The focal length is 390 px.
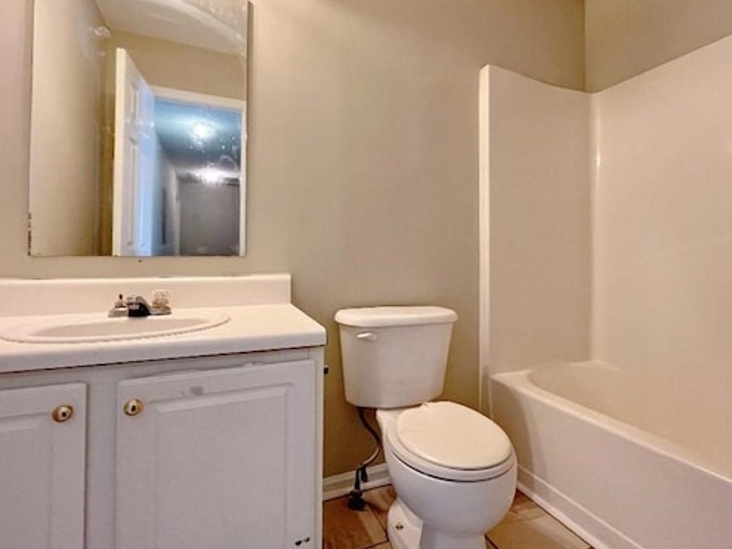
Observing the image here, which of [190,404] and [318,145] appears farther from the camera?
[318,145]

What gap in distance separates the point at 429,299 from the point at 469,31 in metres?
1.27

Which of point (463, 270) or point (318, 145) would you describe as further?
point (463, 270)

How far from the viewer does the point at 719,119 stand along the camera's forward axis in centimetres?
141

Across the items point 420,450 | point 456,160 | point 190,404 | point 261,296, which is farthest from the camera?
point 456,160

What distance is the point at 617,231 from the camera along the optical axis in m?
1.85

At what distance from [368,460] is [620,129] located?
1.94 meters

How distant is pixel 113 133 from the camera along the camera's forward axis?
1.29 metres

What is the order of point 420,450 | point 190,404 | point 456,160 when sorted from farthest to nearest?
point 456,160, point 420,450, point 190,404

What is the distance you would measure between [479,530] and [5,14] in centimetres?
196

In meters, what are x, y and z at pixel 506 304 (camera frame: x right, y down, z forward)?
(0.67, 0.14, 1.80)

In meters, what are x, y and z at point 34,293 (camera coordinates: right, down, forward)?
(-0.93, 0.05, 1.20)

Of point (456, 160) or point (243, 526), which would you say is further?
point (456, 160)

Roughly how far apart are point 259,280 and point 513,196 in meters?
1.21

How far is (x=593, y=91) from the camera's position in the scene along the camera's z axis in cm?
197

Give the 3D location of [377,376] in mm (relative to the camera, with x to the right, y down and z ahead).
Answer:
(51, 359, 1412)

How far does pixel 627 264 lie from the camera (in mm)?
1800

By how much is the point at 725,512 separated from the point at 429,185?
140 centimetres

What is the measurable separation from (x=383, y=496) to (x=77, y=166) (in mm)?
1590

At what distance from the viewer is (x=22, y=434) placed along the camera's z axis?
2.69ft

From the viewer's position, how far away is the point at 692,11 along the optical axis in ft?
4.92

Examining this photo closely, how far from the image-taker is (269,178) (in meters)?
1.44

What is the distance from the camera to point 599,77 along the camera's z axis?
6.37ft
